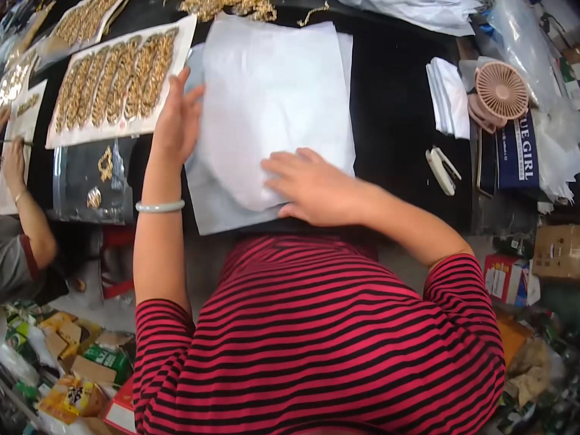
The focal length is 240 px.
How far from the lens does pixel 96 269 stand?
2.047ft

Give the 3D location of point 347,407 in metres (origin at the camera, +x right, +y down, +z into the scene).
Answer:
(0.044, 0.141, 0.128)

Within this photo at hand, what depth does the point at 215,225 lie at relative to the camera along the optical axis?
0.369m

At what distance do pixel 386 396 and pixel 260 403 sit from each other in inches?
3.93

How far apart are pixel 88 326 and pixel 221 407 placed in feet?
5.345

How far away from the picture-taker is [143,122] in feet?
1.111

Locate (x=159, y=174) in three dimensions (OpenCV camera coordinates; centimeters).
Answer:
(-17.3, -5.8, 27.3)

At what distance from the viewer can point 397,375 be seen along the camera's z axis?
5.61 inches

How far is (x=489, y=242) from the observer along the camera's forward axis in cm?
129.5

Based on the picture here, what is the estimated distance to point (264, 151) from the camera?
36.1 cm

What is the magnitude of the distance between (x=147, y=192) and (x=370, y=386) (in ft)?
1.106

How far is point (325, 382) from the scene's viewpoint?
0.502ft

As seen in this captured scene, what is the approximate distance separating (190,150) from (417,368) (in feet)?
1.232

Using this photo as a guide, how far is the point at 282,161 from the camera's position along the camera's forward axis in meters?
0.331

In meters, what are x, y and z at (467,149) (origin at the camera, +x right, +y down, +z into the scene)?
(0.418, -0.160, 0.416)

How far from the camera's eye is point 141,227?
0.919 ft
